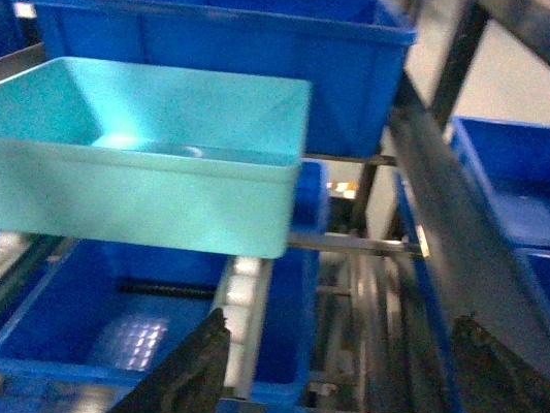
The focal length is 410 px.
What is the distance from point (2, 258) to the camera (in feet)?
1.28

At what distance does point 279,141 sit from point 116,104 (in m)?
0.22

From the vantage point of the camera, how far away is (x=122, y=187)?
0.36 meters

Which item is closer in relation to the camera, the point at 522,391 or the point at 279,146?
the point at 522,391

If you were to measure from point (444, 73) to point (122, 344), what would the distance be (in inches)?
31.22

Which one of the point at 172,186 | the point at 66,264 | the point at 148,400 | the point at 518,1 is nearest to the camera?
the point at 148,400

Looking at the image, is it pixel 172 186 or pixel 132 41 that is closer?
pixel 172 186

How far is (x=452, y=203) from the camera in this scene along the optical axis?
0.44m

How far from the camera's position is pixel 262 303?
0.36m

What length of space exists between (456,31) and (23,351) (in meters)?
0.87

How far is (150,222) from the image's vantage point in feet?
1.24

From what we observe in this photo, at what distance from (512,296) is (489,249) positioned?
5.8 cm

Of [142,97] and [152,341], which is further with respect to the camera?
[152,341]

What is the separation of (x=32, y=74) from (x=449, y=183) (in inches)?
19.21

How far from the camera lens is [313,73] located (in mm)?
538

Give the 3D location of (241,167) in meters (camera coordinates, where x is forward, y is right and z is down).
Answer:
(0.332, -0.025, -0.030)

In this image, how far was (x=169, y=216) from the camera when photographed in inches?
14.55

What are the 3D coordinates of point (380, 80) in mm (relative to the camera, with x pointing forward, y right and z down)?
(530, 134, -161)

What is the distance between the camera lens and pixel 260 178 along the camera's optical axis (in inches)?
13.22

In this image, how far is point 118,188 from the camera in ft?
1.17

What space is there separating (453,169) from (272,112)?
0.23 metres

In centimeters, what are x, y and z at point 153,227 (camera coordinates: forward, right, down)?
(38.0, -10.8, 1.9)

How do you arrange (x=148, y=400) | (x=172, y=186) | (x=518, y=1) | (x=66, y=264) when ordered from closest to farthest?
(x=148, y=400) < (x=172, y=186) < (x=518, y=1) < (x=66, y=264)
